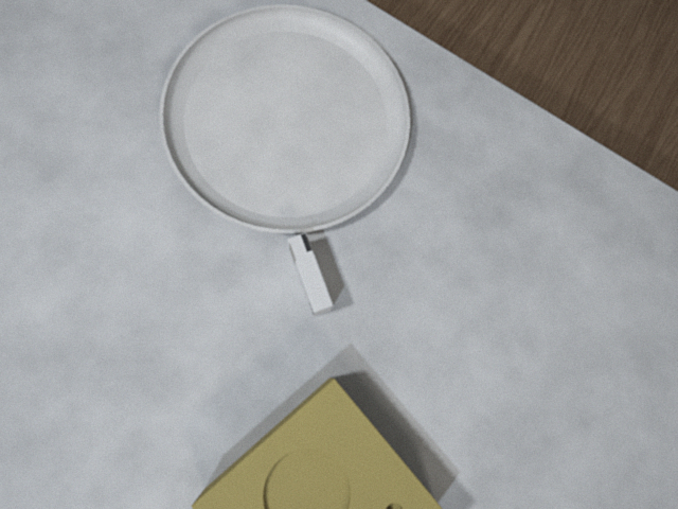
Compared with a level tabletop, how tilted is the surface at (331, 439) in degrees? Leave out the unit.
0
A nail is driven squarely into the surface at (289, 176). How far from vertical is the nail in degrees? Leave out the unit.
0
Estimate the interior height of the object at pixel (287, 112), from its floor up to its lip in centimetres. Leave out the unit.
1.2
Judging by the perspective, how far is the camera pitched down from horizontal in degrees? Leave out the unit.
76
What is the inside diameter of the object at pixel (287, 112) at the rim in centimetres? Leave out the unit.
18.7
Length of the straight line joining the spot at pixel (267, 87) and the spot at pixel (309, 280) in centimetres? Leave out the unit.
16.8
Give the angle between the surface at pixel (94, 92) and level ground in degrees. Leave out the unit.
0
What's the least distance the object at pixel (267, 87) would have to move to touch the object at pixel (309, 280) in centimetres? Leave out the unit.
0.4
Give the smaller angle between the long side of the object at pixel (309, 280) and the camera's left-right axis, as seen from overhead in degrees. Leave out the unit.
69
